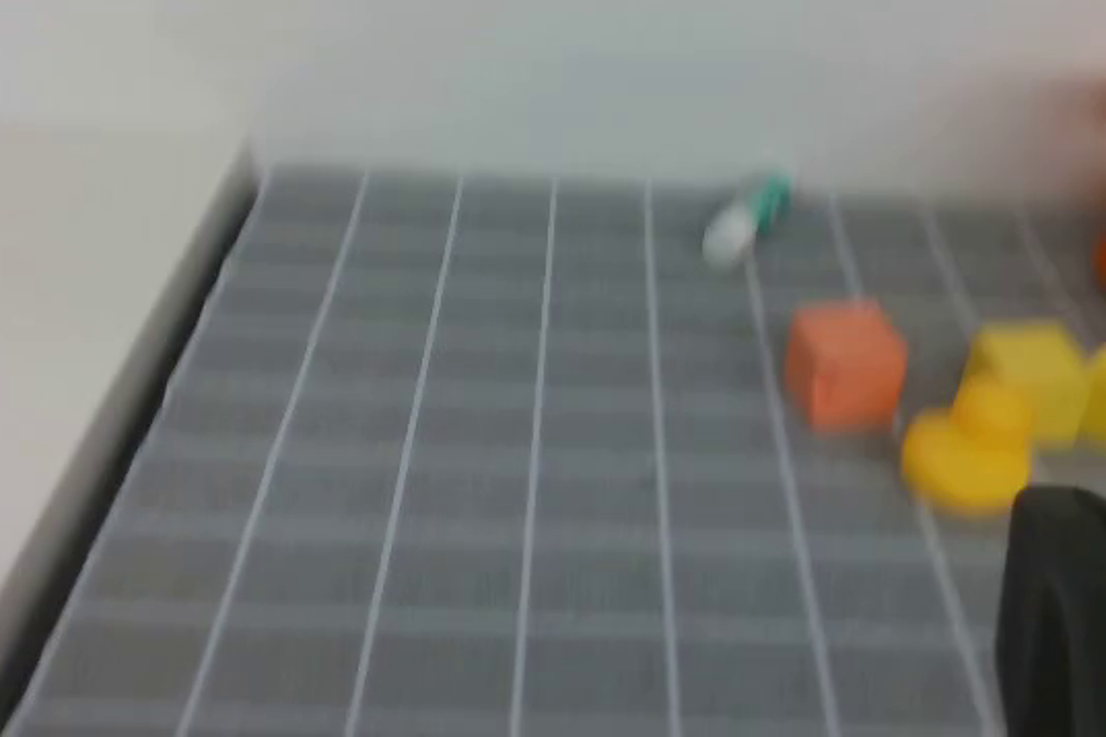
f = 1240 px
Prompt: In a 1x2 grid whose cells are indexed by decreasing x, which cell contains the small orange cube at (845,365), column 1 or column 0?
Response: column 0

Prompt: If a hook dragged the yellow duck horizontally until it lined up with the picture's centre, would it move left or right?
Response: left

